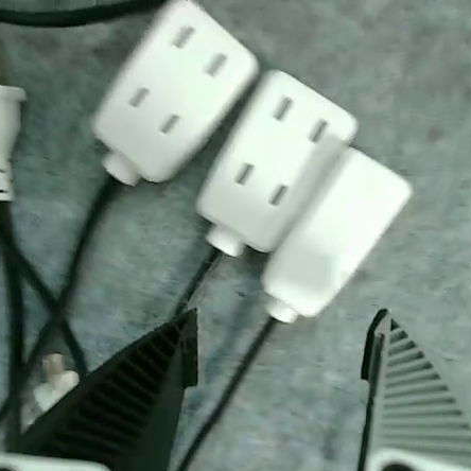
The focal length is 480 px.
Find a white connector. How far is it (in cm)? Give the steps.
Location: (187, 73)
Opposite edges: (110, 172), (220, 26)
Apparent span = sqrt((220 - 110)^2 + (172 - 26)^2) = 183 px
Real span: about 5.6 cm
Distance from the camera = focal length * real span / apparent span = 480 * 5.6 / 183 = 14.7 cm
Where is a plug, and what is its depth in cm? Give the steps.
Location: (267, 170)
Opposite edges: (216, 248), (316, 94)
Apparent span = sqrt((316 - 216)^2 + (248 - 94)^2) = 184 px
Real span: about 5.6 cm
Distance from the camera = focal length * real span / apparent span = 480 * 5.6 / 184 = 14.6 cm
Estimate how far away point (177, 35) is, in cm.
14.0
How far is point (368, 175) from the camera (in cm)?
13.1
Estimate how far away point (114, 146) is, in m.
0.151
